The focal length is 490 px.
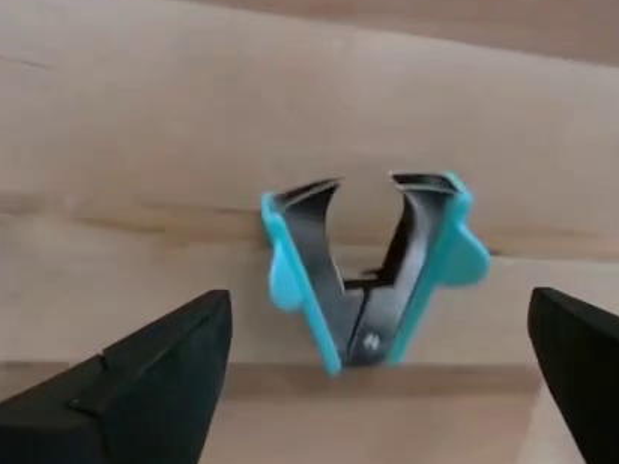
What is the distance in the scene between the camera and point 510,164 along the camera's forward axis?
131 millimetres

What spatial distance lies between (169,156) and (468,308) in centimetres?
9.7

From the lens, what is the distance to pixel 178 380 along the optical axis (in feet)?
0.265

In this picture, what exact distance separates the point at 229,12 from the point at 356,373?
11.0cm

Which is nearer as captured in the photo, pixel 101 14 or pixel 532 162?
pixel 101 14

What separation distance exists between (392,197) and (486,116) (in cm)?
3.3

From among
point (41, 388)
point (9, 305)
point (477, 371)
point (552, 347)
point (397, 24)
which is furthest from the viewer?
point (477, 371)

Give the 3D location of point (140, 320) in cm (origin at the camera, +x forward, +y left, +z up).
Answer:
(14.2, 4.8, -2.5)

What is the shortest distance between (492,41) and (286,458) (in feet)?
0.474

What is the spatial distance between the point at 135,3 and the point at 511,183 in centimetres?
10.6

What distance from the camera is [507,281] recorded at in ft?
0.477

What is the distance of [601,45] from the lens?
12.0cm

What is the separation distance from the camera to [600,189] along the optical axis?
136mm

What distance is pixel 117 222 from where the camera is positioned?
130 mm

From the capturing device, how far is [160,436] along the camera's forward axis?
7.5cm

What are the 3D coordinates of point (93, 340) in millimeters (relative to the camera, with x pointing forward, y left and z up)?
(143, 61, -31)

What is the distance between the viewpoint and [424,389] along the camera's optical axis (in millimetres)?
160

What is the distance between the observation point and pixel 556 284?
14.7 centimetres

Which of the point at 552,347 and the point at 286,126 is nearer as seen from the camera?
the point at 552,347

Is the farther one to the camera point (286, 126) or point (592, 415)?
point (286, 126)

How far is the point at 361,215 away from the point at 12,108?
89 millimetres

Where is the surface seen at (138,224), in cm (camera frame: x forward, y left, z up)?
(13.1, 4.4, 0.2)

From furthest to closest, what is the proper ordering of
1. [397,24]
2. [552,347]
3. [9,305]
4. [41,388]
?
[9,305] > [397,24] > [552,347] > [41,388]
